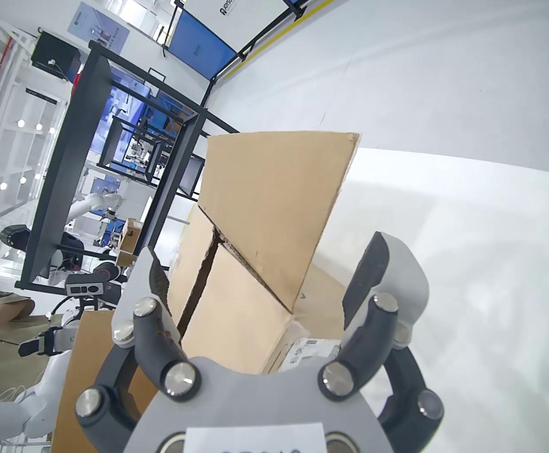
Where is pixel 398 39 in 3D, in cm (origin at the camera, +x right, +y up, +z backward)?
(68.1, 102.0, -108.4)

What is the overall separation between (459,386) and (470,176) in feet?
0.660

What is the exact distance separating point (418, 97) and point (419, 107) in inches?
2.39

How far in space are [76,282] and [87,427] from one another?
446mm

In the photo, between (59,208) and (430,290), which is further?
(59,208)

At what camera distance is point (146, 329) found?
0.223ft

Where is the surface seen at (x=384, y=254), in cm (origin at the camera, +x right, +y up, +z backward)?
(3.9, -1.1, -7.6)

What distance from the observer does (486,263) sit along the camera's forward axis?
0.188 metres

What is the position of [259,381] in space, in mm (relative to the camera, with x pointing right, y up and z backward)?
(-4, -46, -62)

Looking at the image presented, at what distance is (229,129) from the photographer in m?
0.727

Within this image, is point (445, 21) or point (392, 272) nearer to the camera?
point (392, 272)

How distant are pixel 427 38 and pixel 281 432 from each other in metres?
1.527

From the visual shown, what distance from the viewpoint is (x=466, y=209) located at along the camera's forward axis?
0.211 meters

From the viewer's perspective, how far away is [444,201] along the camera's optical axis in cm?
22.8

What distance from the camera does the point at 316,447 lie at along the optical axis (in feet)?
0.170

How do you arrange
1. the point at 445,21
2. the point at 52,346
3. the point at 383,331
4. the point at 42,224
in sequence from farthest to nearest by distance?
the point at 445,21 > the point at 42,224 > the point at 52,346 > the point at 383,331

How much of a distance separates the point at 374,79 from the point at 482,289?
1.324 m

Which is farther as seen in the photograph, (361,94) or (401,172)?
(361,94)

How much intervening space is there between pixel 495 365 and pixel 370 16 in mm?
1946

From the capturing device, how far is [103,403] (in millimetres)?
60

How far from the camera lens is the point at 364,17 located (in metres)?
1.341

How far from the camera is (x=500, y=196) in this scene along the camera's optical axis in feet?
0.627

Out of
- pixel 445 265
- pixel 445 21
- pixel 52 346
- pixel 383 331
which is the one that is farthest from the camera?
pixel 445 21
